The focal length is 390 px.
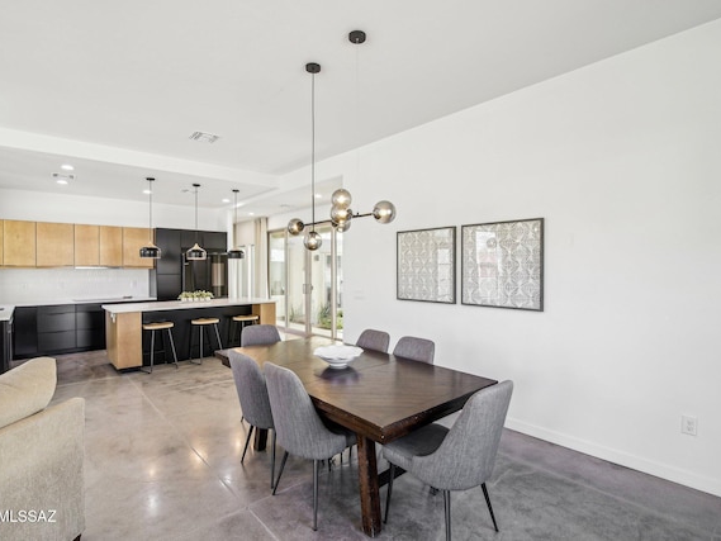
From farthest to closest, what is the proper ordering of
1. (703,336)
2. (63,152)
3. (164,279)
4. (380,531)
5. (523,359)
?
1. (164,279)
2. (63,152)
3. (523,359)
4. (703,336)
5. (380,531)

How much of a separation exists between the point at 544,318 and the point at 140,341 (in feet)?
17.2

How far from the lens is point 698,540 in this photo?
2152 mm

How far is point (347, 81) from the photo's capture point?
10.9ft

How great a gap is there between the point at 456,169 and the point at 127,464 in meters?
3.89

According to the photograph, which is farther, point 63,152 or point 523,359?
point 63,152

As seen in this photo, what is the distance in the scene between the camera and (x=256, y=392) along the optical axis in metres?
2.63

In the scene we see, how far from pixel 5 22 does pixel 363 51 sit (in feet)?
7.66

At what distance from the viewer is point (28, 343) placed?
6.28 meters

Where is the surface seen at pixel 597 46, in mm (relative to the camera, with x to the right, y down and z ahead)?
(1710, -1622, 2866)

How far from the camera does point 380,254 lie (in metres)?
4.86

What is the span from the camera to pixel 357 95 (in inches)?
142

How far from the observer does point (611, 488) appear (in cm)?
265

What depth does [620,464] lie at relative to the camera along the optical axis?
9.70ft

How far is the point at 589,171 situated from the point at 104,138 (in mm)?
5132

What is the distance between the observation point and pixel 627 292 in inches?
116

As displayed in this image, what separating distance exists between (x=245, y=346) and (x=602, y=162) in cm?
340

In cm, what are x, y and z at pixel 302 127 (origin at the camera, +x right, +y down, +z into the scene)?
(-66, -161, 437)

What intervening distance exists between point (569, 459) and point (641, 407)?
652 mm

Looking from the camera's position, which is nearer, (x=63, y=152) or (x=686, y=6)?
(x=686, y=6)

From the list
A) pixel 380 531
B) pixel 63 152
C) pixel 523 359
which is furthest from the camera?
pixel 63 152

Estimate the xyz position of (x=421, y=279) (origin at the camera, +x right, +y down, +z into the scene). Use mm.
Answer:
(668, 97, 4331)

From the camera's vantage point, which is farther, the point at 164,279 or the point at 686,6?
the point at 164,279
